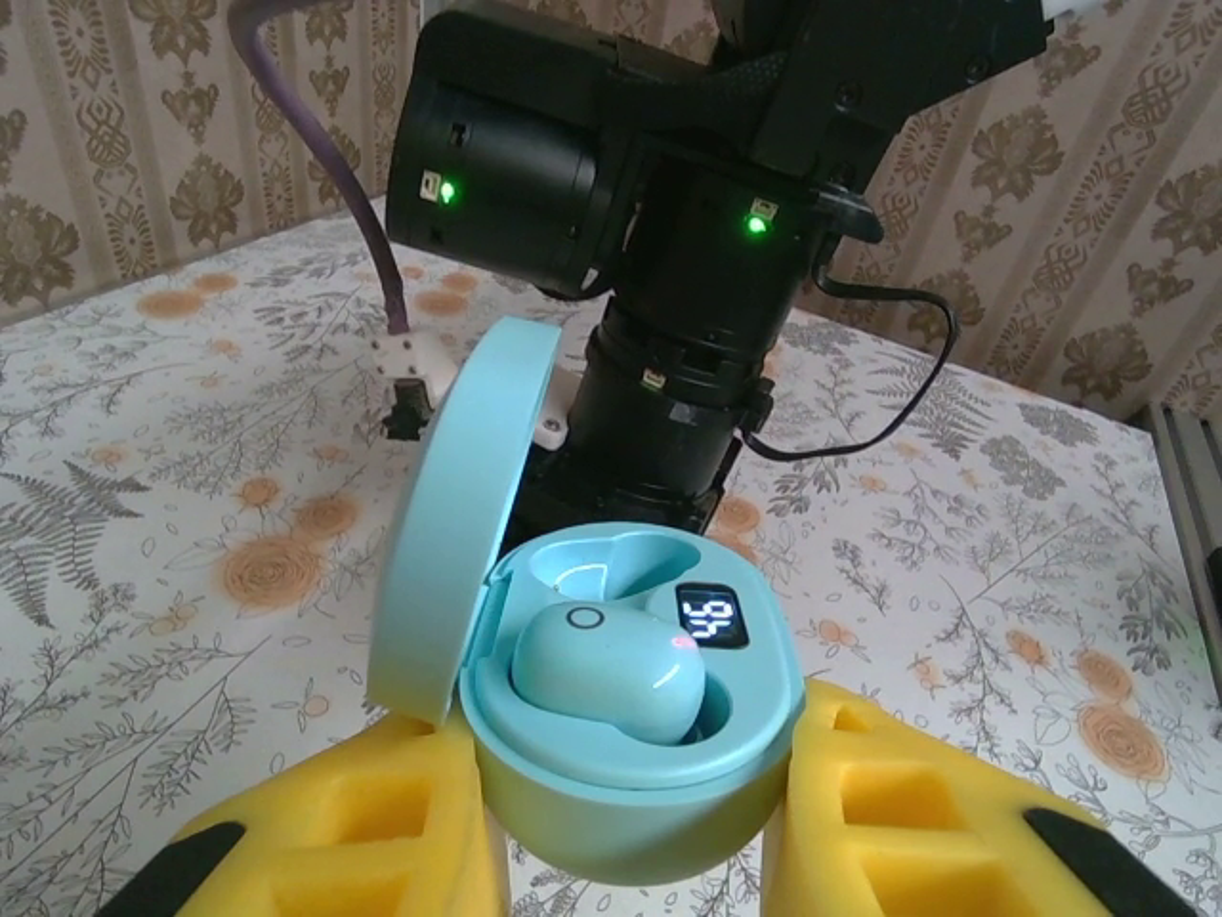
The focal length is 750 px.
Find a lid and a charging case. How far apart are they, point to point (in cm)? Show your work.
Lid: pixel (461, 491), depth ≈ 6.3 cm
Charging case: pixel (621, 810), depth ≈ 6.9 cm
Offset in the image plane ≈ 3.3 cm
Depth offset = 6.9 − 6.3 = 0.6 cm
Straight-line distance = √(offset in the image plane² + depth offset²) = √(3.3² + 0.6²) = 3.4 cm
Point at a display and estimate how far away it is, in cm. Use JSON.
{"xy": [711, 616], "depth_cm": 9.5}
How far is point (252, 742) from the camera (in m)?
0.28
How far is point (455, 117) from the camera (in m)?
0.19
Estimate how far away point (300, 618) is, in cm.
32.2
